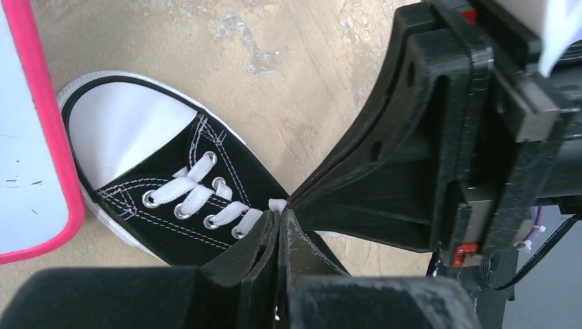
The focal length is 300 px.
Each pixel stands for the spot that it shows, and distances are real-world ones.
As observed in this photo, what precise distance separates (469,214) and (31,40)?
0.154 m

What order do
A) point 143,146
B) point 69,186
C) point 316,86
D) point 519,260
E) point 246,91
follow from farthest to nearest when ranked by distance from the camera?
1. point 519,260
2. point 316,86
3. point 246,91
4. point 143,146
5. point 69,186

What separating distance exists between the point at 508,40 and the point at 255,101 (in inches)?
7.08

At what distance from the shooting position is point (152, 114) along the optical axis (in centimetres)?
16.0

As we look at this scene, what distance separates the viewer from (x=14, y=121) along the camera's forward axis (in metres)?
0.097

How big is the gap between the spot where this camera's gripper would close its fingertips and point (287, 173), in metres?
0.091

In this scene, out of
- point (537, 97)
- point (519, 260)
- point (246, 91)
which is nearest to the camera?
point (537, 97)

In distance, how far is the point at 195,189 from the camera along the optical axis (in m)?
0.158

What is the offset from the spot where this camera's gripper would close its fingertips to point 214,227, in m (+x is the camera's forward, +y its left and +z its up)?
(0.017, 0.038, -0.009)

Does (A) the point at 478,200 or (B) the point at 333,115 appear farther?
(B) the point at 333,115

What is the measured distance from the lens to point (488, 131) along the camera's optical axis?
9.7cm

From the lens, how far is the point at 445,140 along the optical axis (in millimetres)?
94

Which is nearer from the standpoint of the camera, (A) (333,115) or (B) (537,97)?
(B) (537,97)

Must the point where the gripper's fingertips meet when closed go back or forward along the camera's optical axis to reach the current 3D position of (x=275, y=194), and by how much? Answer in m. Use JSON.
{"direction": "forward", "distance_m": 0.053}

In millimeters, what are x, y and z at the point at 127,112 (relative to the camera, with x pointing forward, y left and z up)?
(153, 88, 29)

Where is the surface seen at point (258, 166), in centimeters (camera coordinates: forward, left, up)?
(19.9, 2.5, 0.1)

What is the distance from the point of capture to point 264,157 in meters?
0.229

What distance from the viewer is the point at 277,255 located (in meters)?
0.089

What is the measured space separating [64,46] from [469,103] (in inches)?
8.69

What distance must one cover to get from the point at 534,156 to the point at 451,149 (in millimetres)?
22

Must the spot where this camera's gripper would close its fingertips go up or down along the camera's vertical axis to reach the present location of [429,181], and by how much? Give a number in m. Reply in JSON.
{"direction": "up", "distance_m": 0.019}

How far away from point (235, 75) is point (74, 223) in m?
0.150

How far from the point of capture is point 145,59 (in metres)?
0.200

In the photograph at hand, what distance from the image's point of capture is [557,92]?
2.72 inches

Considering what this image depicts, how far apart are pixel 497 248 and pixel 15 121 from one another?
0.182 meters

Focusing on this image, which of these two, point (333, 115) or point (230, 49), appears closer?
point (230, 49)

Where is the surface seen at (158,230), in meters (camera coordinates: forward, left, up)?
(0.156, 0.073, -0.034)
